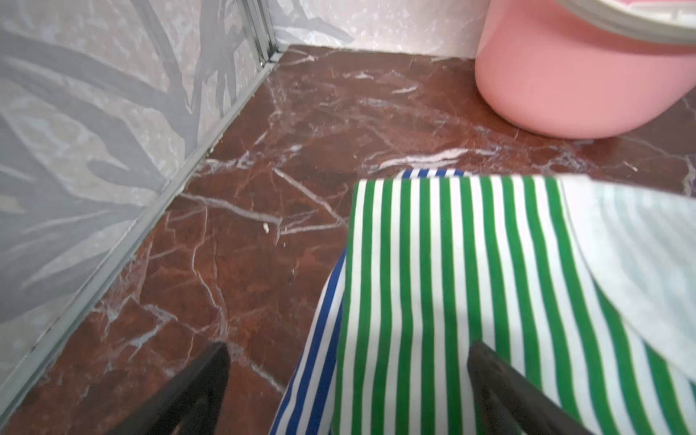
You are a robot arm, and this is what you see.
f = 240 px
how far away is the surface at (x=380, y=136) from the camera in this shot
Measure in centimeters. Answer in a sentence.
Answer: Measured from the camera, the surface at (x=380, y=136) is 25.6cm away.
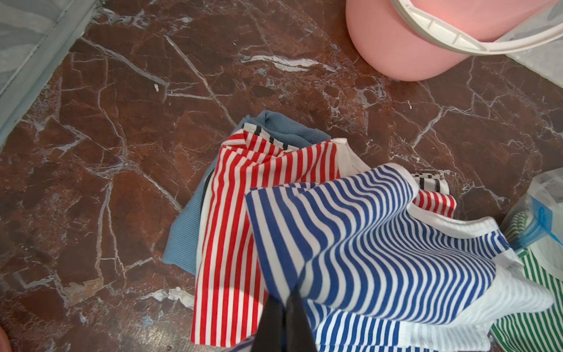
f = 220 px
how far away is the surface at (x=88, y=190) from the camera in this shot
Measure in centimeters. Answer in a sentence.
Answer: Measured from the camera, the surface at (x=88, y=190) is 22.7cm away.
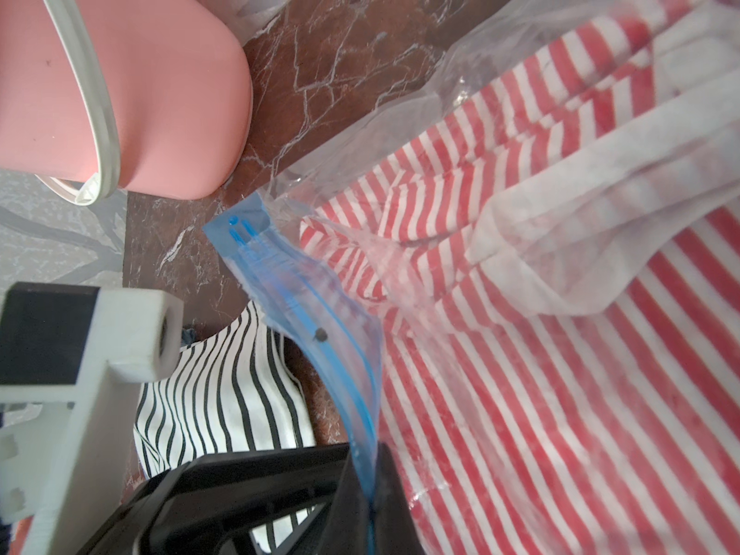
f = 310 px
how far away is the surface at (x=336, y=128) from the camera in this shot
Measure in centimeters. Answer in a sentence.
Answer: Measured from the camera, the surface at (x=336, y=128) is 23.7cm away.
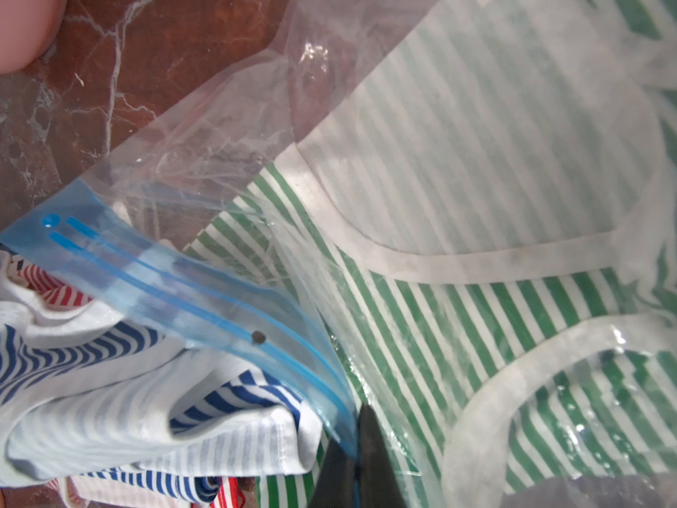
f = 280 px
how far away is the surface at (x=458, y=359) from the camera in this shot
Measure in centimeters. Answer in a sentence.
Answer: Measured from the camera, the surface at (x=458, y=359) is 13.0cm away.
